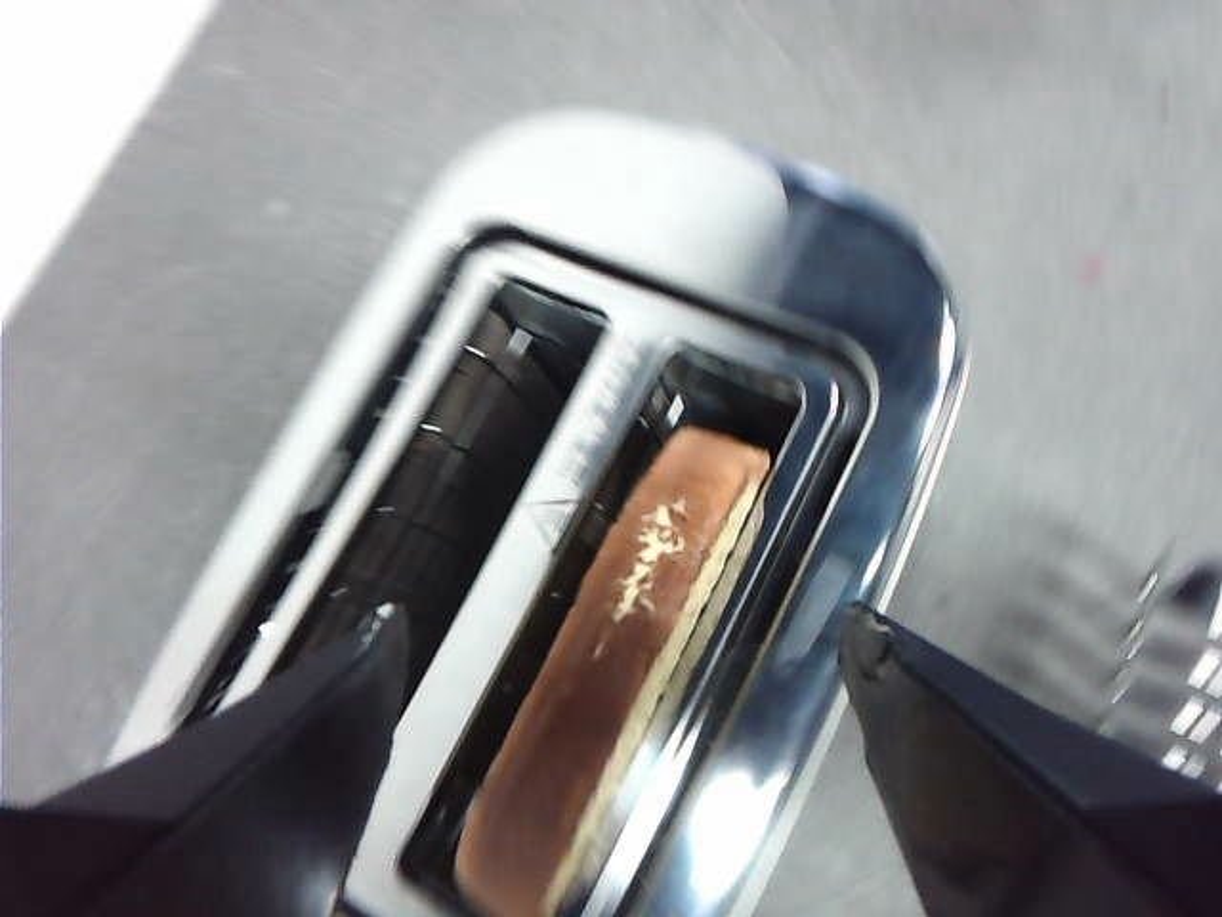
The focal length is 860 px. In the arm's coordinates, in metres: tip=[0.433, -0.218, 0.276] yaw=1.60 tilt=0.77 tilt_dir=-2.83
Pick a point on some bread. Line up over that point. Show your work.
Bread: pixel (554, 778)
Where the gripper would land: (660, 658)
Gap right in the picture ≈ -0.020 m
Gap up in the picture ≈ -0.019 m
Picture right, in the arm's axes = (cos(yaw), sin(yaw)) = (cos(1.60), sin(1.60)) = (-0.029, 1.000)
Picture up, in the arm's axes = (-sin(yaw), cos(yaw)) = (-1.000, -0.029)
Move = gap right × picture right + gap up × picture up = -0.020 × (-0.029, 1.000) + (-0.019) × (-1.000, -0.029) = (0.020, -0.019) m
New position = tip + move = (0.433, -0.218) + (0.020, -0.019) = (0.453, -0.237) m
Distance to move = √(0.020² + (-0.019)²) = 0.028 m
Lined up to begin with (within 0.02 m)? 0.028 ≥ 0.02, so no
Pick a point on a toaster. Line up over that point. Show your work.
Toaster: pixel (608, 281)
Where the gripper would land: (660, 658)
Gap right in the picture ≈ -0.020 m
Gap up in the picture ≈ 0.104 m
Picture right, in the arm's axes = (cos(yaw), sin(yaw)) = (cos(1.60), sin(1.60)) = (-0.029, 1.000)
Picture up, in the arm's axes = (-sin(yaw), cos(yaw)) = (-1.000, -0.029)
Move = gap right × picture right + gap up × picture up = -0.020 × (-0.029, 1.000) + 0.104 × (-1.000, -0.029) = (-0.103, -0.023) m
New position = tip + move = (0.433, -0.218) + (-0.103, -0.023) = (0.330, -0.241) m
Distance to move = √((-0.103)² + (-0.023)²) = 0.106 m
Lined up to begin with (within 0.02 m)? 0.106 ≥ 0.02, so no
